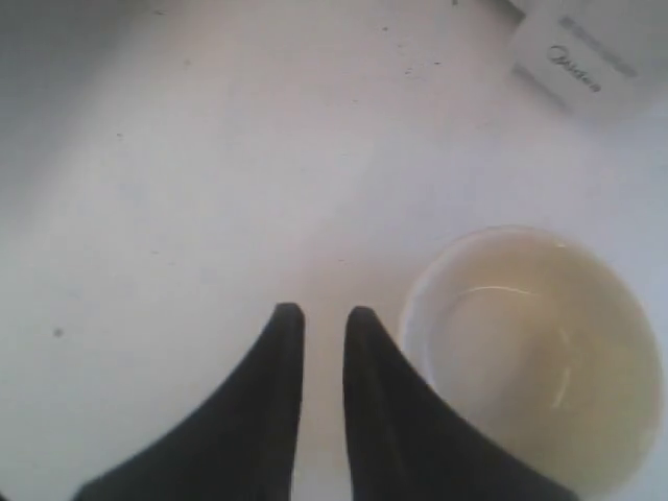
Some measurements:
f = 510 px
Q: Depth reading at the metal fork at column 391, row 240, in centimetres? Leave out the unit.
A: not in this picture
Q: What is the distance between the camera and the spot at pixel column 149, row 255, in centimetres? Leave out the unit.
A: 30
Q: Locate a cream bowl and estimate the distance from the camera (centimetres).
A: column 538, row 354, 28 cm
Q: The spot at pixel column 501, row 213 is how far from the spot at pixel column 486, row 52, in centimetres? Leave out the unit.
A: 11
